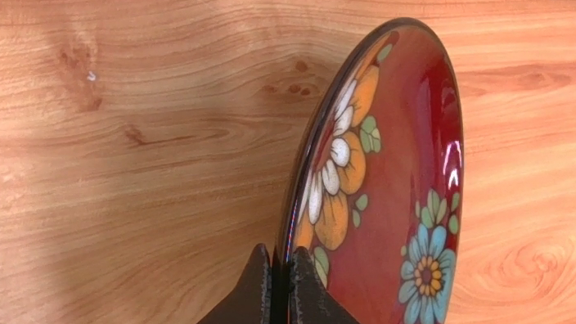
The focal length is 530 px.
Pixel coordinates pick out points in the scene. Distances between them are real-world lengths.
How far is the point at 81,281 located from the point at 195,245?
0.04 meters

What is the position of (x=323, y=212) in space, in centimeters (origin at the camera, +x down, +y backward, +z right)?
(1.5, -15.9, 1.1)

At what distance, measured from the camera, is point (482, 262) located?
267mm

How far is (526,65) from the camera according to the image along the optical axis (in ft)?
0.95

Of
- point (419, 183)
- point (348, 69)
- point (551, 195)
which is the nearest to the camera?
point (348, 69)

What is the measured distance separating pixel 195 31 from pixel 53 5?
5.3cm

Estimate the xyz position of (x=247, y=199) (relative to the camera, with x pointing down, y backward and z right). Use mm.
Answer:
(16, -221, -17)

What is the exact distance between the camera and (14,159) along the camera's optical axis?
0.617 ft

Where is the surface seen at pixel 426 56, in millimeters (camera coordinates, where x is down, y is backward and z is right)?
(-38, -194, 50)

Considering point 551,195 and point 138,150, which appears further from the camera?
point 551,195

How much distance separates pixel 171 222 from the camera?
0.682ft

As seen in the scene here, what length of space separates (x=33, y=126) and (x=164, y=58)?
55 mm

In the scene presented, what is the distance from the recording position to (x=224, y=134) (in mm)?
220

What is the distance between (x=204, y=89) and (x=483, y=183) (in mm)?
149

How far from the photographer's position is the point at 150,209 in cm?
20.5

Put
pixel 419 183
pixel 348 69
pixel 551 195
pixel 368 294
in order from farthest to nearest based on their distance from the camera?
pixel 551 195 → pixel 419 183 → pixel 368 294 → pixel 348 69

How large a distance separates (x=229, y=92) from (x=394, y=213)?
84 millimetres

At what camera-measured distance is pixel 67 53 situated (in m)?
0.20

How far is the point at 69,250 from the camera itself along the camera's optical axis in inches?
7.59

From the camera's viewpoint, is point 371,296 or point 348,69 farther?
point 371,296

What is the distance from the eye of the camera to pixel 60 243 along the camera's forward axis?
0.629 feet

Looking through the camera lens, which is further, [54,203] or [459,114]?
[459,114]
